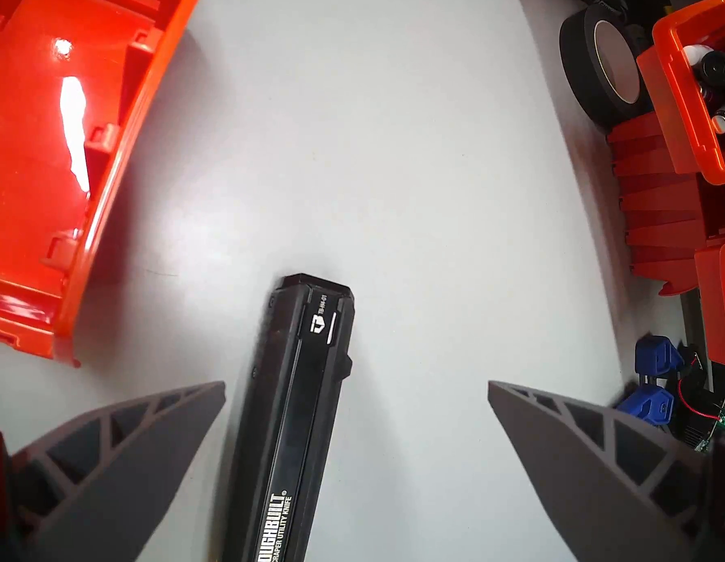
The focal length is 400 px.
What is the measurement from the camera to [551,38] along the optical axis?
0.309 m

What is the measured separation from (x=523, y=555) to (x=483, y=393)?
0.140 metres

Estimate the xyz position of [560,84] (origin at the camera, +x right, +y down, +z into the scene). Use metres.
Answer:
(0.166, -0.164, 0.310)

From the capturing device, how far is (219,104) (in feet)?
0.584

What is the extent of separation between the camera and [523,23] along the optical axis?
0.958 ft

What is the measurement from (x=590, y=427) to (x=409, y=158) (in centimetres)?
18.4

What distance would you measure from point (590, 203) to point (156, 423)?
13.83 inches

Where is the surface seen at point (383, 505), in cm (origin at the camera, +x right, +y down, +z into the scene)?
(1.2, 12.5, 21.2)

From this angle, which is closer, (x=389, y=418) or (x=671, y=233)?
(x=389, y=418)

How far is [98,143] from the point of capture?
0.095m

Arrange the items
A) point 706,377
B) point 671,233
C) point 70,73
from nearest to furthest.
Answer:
1. point 70,73
2. point 671,233
3. point 706,377

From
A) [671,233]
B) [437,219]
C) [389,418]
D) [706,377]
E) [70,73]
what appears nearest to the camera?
[70,73]

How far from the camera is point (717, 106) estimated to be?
20.6 centimetres

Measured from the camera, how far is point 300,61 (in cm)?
19.8

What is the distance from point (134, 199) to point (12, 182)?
4.9cm

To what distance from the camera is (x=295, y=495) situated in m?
0.163

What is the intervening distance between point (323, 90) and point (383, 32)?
6.1cm

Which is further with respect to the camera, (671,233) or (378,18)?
(671,233)

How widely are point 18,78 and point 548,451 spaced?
0.745ft

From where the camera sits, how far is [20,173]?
0.451 ft

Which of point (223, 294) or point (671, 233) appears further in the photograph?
point (671, 233)

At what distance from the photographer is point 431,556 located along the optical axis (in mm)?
227

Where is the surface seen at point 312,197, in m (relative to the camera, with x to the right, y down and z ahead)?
(-0.025, -0.042, 0.199)
